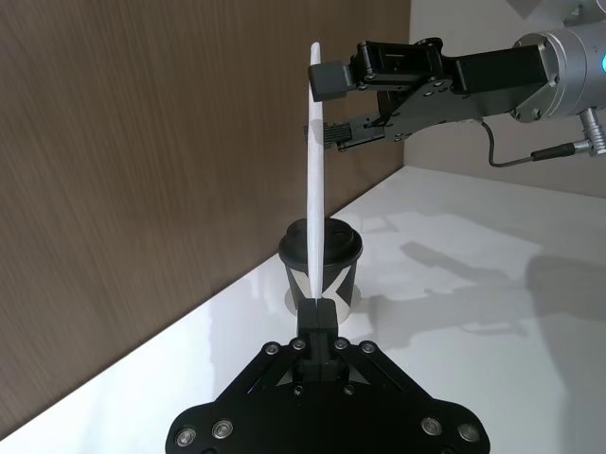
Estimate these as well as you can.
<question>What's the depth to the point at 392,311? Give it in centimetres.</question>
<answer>It's roughly 44.2 centimetres from the lens.</answer>
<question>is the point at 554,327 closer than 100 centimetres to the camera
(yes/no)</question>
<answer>Yes.</answer>
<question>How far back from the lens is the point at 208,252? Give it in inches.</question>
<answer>It's 18.6 inches away.</answer>
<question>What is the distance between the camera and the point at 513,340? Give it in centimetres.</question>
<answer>The camera is 39.0 centimetres from the point at 513,340.</answer>
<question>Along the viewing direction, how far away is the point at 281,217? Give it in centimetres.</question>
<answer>57.0 centimetres.</answer>
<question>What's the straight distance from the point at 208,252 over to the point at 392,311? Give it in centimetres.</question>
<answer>23.8 centimetres or so.</answer>
